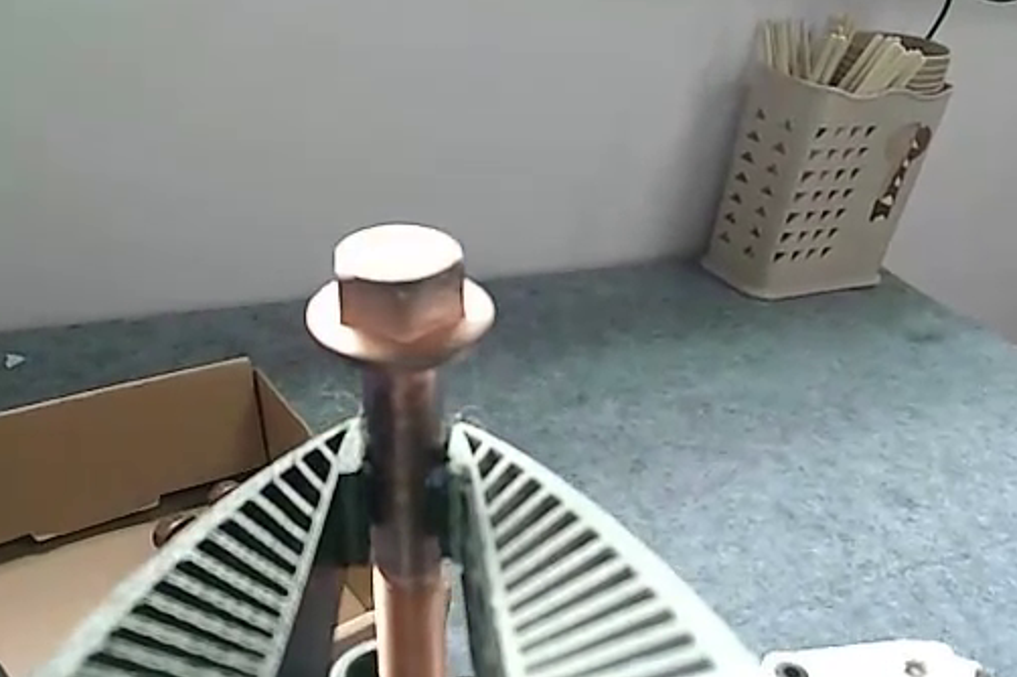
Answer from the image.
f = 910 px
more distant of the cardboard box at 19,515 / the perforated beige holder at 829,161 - the perforated beige holder
